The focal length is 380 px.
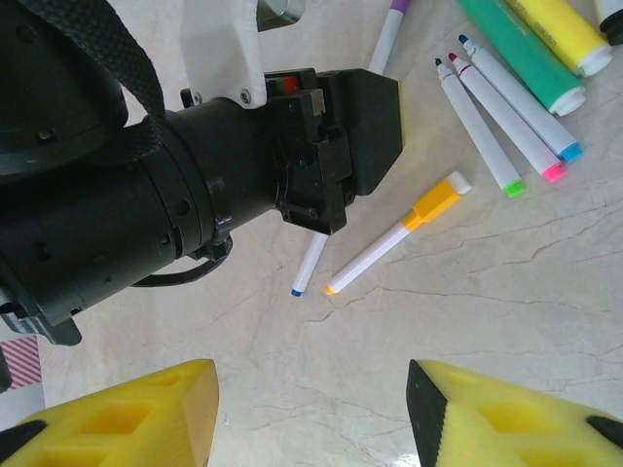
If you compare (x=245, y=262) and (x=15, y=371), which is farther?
(x=15, y=371)

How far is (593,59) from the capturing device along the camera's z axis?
162 mm

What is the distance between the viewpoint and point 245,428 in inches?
12.92

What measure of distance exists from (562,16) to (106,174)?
20.0cm

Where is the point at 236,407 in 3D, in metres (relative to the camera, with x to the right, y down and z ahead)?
(-0.062, 0.152, 0.335)

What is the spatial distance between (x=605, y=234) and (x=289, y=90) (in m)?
0.154

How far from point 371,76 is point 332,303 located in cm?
15.3

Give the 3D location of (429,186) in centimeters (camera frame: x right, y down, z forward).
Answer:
(7.1, -2.8, 22.1)

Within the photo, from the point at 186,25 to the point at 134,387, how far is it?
0.491 ft

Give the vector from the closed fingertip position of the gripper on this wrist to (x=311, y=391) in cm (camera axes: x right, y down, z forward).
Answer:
(0.2, 8.0, 18.8)

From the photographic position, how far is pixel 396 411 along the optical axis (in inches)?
9.35

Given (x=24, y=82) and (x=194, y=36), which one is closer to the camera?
(x=24, y=82)

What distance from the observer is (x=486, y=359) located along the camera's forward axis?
204mm

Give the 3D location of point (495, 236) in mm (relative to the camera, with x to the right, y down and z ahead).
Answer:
(99, 1, 200)

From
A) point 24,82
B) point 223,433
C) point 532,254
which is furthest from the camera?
point 223,433

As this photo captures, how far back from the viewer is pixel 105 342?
50.2 centimetres

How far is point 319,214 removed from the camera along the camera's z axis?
6.57 inches

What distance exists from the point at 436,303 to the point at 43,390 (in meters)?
0.736

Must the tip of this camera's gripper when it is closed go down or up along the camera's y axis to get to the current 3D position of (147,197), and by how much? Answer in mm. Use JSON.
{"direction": "up", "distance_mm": 48}

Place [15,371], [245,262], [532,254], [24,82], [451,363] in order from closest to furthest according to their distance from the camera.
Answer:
1. [24,82]
2. [532,254]
3. [451,363]
4. [245,262]
5. [15,371]

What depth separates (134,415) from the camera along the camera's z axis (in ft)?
0.229

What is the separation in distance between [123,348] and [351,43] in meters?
0.430

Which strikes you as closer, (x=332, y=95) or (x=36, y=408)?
(x=332, y=95)

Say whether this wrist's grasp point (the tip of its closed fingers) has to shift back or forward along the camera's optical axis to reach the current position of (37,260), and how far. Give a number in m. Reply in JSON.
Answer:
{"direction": "forward", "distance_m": 0.021}

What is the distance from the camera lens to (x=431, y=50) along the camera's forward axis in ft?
0.718

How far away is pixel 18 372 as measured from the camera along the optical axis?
2.253ft

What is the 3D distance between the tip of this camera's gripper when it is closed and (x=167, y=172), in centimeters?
8.8
